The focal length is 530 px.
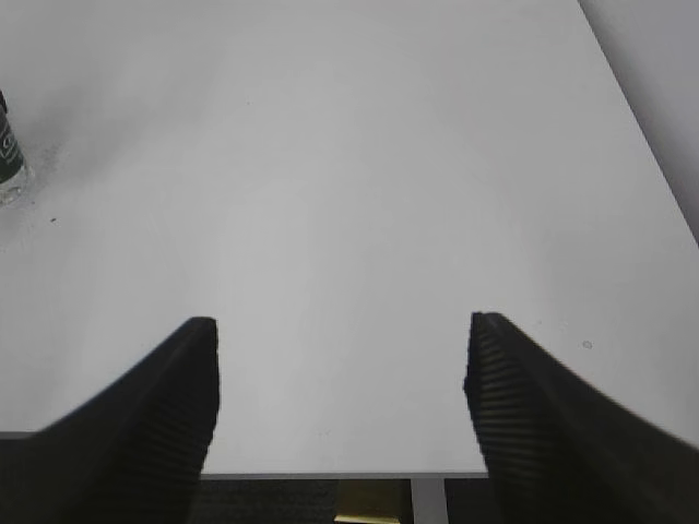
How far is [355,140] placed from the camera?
0.486 metres

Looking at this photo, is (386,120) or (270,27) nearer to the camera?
(386,120)

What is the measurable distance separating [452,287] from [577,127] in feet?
0.739

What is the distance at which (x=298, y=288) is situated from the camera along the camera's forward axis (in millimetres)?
393

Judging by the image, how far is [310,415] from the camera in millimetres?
340

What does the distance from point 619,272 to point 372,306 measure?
193mm

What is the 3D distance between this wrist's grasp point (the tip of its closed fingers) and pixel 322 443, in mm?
232

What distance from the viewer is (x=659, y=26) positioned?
52.4 cm

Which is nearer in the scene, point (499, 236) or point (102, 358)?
point (102, 358)

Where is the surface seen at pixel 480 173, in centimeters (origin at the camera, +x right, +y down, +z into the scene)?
(11.2, -6.0, 46.8)

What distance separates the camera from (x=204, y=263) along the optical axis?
1.319 feet

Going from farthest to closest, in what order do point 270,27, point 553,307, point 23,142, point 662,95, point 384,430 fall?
point 270,27
point 662,95
point 23,142
point 553,307
point 384,430

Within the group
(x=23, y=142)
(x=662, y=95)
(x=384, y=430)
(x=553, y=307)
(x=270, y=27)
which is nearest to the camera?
(x=384, y=430)

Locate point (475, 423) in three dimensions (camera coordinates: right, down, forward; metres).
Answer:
(0.027, 0.039, 0.116)

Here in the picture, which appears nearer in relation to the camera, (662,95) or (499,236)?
(499,236)

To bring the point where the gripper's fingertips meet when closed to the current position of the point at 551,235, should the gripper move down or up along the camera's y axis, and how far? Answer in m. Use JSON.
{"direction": "up", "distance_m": 0.031}

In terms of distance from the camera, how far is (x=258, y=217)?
0.430 meters

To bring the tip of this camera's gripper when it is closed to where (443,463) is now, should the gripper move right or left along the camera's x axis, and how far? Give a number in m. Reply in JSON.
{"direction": "right", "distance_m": 0.057}

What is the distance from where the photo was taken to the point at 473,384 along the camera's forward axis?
11.6 cm

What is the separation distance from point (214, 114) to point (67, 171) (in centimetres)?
13.4

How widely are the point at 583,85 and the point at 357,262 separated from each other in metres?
0.318

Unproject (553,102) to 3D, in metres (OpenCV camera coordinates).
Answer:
(0.197, -0.137, 0.528)

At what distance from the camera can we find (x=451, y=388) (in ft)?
1.160

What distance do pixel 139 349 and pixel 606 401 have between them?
13.16 inches

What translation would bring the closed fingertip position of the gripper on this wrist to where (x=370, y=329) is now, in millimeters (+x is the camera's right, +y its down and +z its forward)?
(14, 36, 255)

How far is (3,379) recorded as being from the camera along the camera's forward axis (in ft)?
1.131
